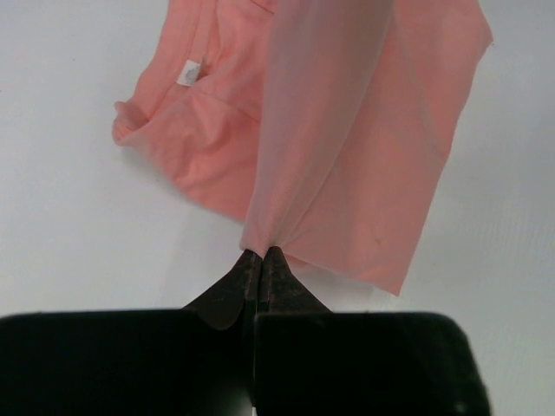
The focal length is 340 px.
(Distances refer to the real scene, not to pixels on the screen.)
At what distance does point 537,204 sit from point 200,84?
1.030 feet

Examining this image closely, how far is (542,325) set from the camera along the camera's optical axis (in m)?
0.290

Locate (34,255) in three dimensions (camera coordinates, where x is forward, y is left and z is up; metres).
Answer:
(0.283, 0.207, -0.036)

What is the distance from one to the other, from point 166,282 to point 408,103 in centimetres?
25.1

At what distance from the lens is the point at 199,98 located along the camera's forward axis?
28.1cm

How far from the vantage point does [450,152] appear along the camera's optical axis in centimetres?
30.1

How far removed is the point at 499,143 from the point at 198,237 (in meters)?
0.280

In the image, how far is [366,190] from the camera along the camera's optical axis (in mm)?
270

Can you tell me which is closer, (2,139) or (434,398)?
(434,398)

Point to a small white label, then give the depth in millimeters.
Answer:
(187, 74), 297 millimeters

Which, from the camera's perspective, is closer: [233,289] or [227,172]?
[233,289]

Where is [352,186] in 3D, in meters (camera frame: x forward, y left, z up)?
(0.265, -0.057, 0.020)

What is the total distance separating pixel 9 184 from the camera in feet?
0.944

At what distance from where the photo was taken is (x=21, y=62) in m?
0.297

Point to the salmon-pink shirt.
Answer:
(347, 130)

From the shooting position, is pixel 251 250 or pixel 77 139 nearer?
pixel 251 250

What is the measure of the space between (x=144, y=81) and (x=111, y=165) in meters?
0.079

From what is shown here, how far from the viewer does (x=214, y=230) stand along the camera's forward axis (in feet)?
0.947

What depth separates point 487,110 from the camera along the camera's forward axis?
1.003 feet
